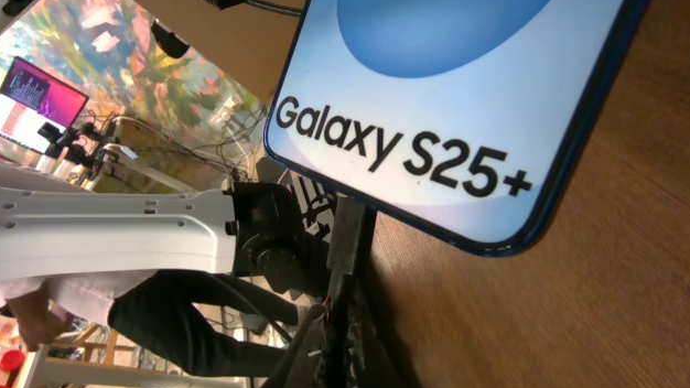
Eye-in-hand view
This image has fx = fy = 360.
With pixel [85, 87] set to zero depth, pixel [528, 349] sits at -71.7 inches.
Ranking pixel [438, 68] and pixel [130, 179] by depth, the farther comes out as pixel [130, 179].
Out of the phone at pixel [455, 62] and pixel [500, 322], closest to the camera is the phone at pixel [455, 62].
